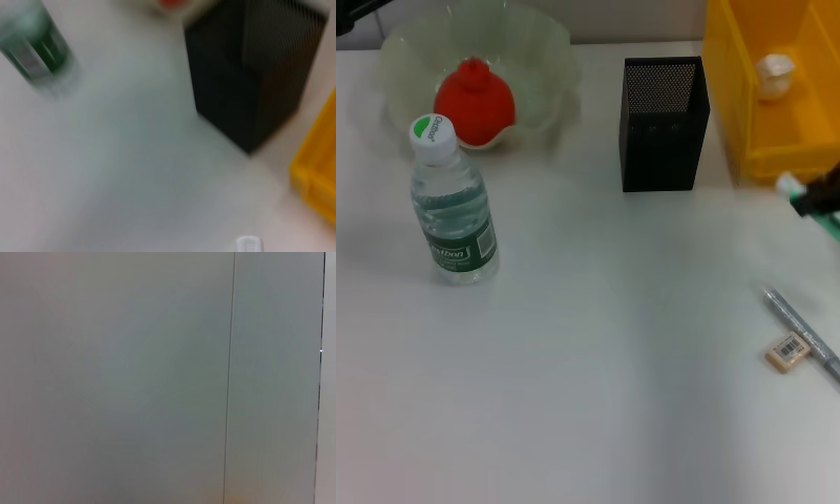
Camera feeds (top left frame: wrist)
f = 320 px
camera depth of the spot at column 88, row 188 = 0.318m
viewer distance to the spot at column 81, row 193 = 0.317m
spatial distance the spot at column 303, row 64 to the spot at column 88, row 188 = 0.226m
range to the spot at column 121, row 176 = 0.318m
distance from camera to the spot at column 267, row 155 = 0.302m
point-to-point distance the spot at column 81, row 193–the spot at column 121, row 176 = 0.042m
